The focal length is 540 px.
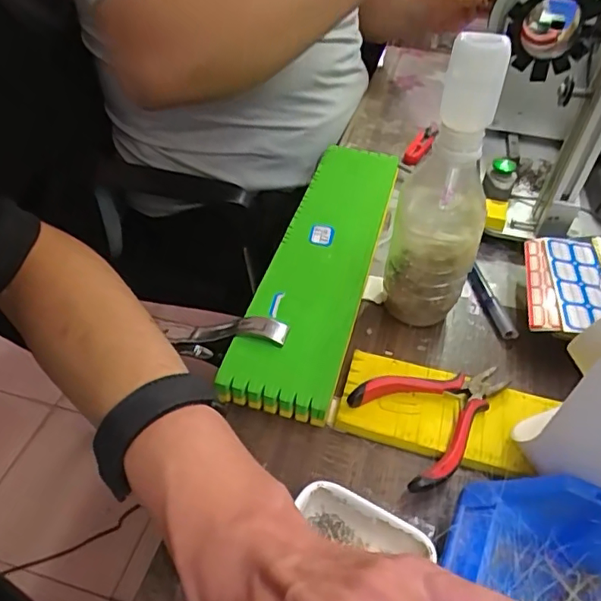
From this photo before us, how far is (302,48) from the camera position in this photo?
0.71m

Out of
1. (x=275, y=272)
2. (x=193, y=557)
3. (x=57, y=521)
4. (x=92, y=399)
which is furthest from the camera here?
(x=57, y=521)

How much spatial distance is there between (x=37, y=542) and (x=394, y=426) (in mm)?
1029

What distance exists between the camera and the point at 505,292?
0.47m

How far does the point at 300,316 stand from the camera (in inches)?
16.58

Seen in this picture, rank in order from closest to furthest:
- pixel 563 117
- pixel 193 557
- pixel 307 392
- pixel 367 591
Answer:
pixel 367 591 < pixel 193 557 < pixel 307 392 < pixel 563 117

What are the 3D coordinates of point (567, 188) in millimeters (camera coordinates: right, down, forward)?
(226, -95, 454)

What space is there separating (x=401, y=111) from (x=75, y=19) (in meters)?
0.45

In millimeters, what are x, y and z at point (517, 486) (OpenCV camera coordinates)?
(115, 98, 282)

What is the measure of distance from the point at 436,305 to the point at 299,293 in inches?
4.34

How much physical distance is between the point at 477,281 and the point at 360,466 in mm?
212

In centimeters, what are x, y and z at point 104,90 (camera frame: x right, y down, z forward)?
(-26.2, -28.1, 72.2)

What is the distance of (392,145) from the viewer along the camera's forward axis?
2.281 feet

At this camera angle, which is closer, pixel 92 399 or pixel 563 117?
pixel 92 399

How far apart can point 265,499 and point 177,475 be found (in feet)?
0.12

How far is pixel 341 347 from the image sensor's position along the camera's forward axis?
390 millimetres

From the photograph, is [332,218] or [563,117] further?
[563,117]

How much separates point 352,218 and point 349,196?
4.5 cm

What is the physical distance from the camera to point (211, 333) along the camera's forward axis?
0.42m

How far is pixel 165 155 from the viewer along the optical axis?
699 millimetres

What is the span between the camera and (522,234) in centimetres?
50.4

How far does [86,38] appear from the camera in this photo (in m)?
0.69

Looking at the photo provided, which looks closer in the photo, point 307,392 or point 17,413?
point 307,392
